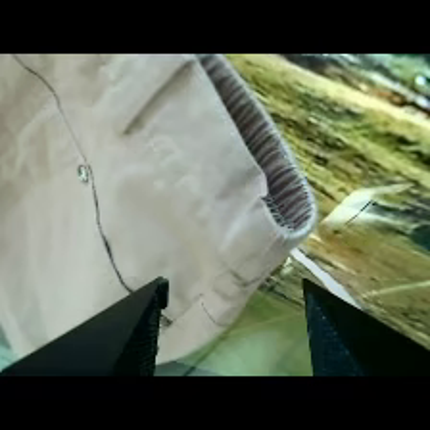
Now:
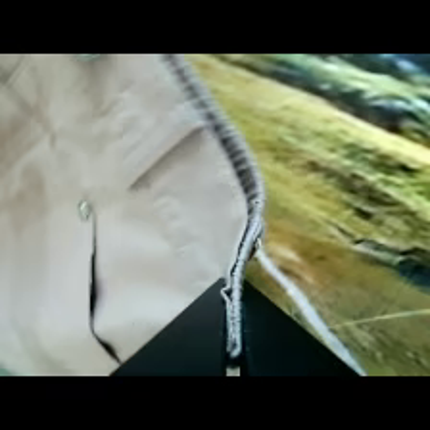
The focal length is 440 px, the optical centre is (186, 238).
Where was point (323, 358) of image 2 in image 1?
on the gripper
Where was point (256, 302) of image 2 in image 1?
on the gripper
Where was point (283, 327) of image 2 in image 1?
on the gripper
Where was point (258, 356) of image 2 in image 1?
on the gripper
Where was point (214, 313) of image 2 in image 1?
on the gripper
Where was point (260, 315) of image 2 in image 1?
on the gripper
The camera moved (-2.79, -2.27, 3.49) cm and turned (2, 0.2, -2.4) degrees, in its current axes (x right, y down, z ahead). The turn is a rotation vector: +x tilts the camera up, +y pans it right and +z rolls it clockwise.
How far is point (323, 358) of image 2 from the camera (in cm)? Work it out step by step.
Same point in image 1: it moves with the camera, so can't triangulate
Depth by eye ≈ 10.1 cm
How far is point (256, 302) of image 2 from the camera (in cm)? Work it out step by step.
Same point in image 1: it moves with the camera, so can't triangulate
Depth by eye ≈ 13.6 cm
